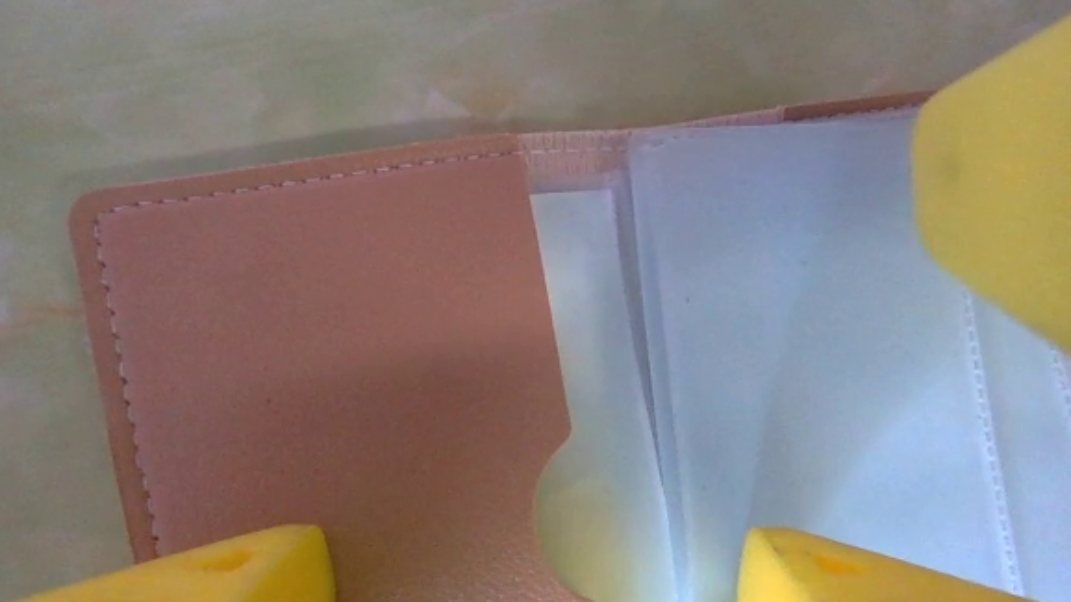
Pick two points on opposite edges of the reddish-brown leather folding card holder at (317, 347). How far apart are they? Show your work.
Real span ≈ 6.0 cm
Edge pixels: (124, 501), (568, 428)
Span in the image = sqrt((568 - 124)^2 + (501 - 428)^2) = 450 px
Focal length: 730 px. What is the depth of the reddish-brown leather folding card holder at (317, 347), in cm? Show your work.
Depth = focal length * real span / span in the image = 730 * 6.0 / 450 = 9.7 cm
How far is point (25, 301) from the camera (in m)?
0.10
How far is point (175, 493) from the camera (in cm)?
9.5
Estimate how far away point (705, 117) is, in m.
0.12
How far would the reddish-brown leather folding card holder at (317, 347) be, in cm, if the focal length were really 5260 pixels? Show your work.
Depth = focal length * real span / span in the image = 5260 * 6.0 / 450 = 70.1 cm
